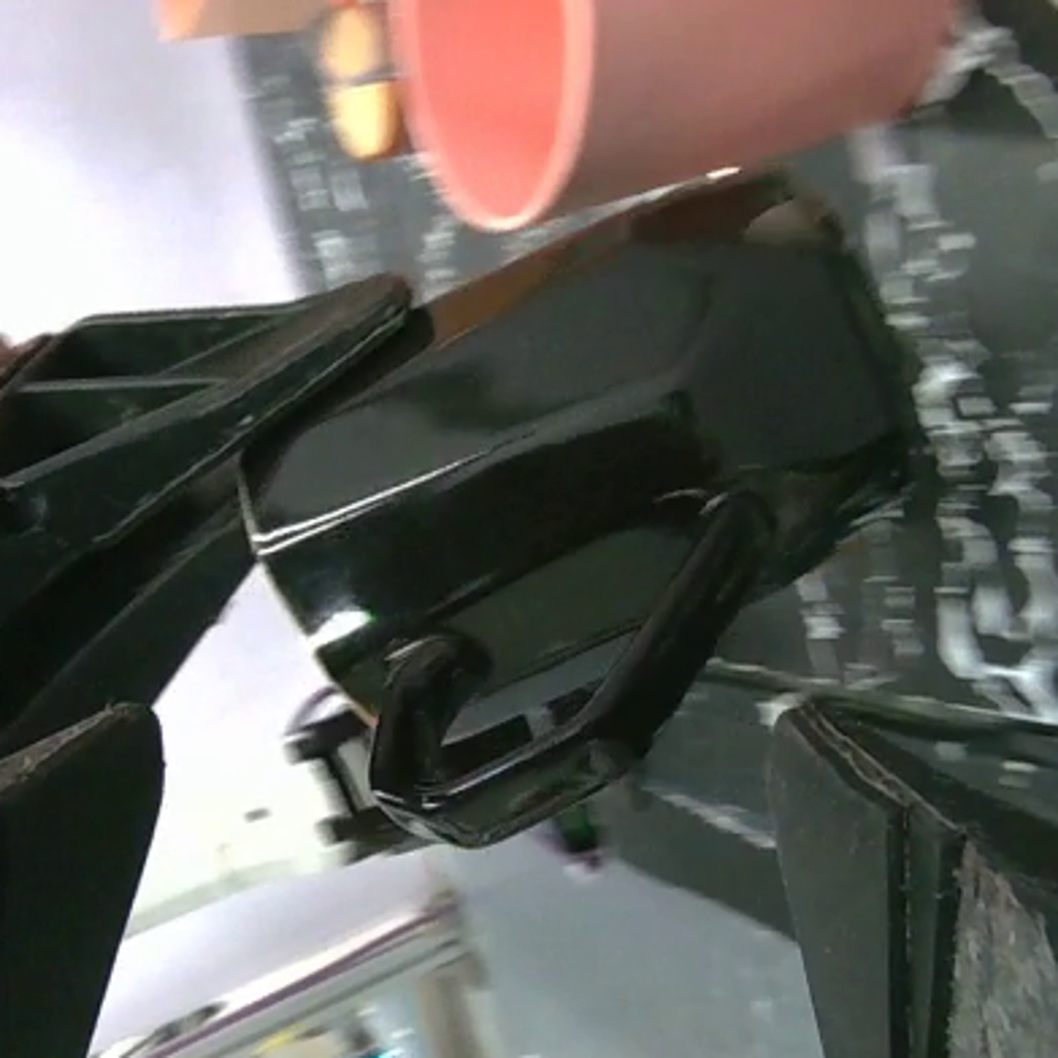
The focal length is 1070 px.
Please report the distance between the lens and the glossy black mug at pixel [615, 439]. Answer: 0.17 metres.
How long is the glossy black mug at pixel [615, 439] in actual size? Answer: 0.11 metres.
